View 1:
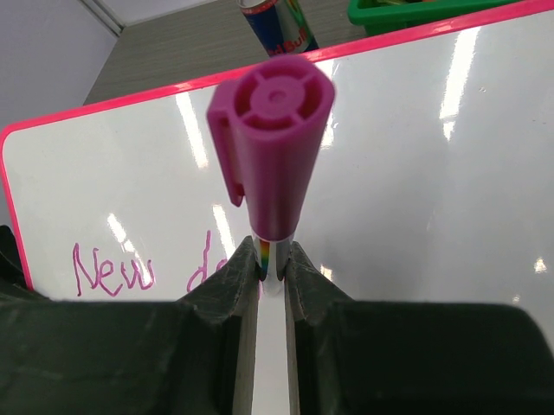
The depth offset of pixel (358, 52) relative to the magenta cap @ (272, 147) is 11.1cm.
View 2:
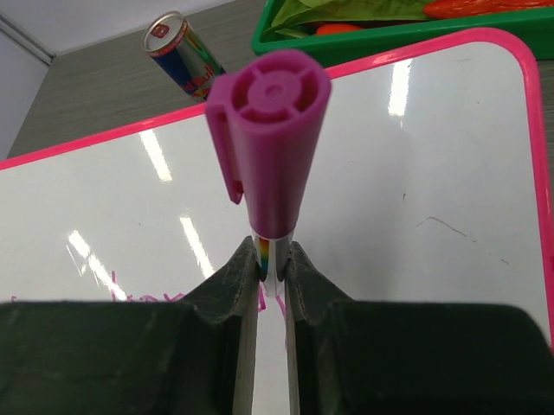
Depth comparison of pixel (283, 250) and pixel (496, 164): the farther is pixel (496, 164).
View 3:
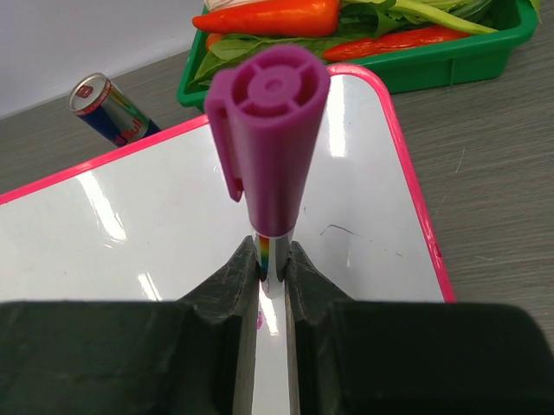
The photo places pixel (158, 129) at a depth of 41.8cm.
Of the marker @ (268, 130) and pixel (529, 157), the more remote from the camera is pixel (529, 157).
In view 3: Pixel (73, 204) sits 20.2cm from the camera.
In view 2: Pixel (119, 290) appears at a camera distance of 22.0cm.
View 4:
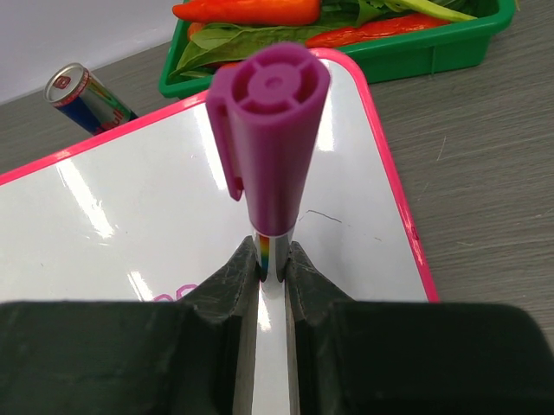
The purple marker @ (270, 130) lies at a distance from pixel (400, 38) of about 32.8cm.
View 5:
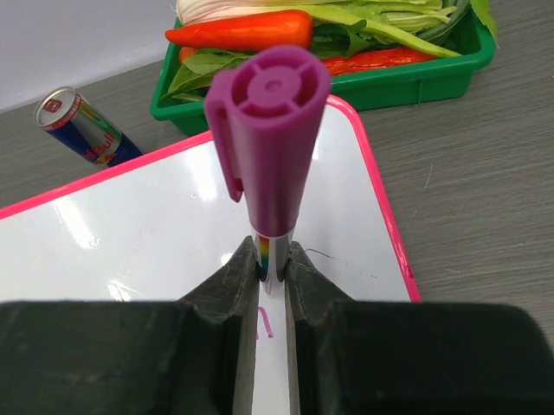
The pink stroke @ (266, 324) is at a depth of 19.3cm.
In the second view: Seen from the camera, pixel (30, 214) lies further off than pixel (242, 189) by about 16.4cm.
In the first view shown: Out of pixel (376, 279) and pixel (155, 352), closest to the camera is pixel (155, 352).
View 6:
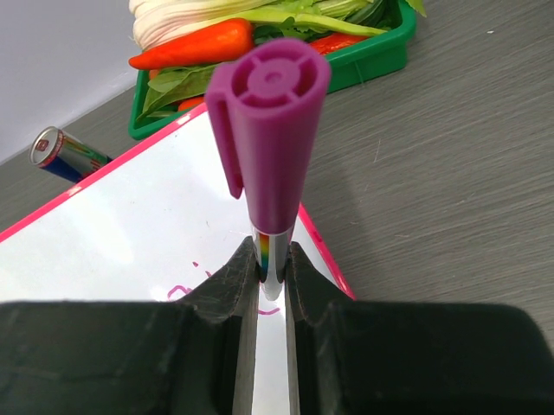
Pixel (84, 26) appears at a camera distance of 52.9cm.
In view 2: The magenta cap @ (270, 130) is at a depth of 4.4cm.
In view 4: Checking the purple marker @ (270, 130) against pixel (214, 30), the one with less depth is the purple marker @ (270, 130).
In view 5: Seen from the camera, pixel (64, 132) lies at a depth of 33.8cm.
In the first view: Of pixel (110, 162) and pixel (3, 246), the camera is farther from pixel (3, 246).
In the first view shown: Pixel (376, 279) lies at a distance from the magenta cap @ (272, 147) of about 13.9cm.
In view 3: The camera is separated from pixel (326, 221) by 18.6cm.
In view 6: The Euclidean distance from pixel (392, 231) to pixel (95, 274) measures 25.0cm.
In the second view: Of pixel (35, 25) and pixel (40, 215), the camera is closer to pixel (40, 215).
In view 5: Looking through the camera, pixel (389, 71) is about 32.5cm away.
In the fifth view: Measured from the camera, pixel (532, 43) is 36.3cm away.
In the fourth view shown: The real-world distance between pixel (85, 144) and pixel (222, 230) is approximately 9.3cm.
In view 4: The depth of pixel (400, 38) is 31.3cm.
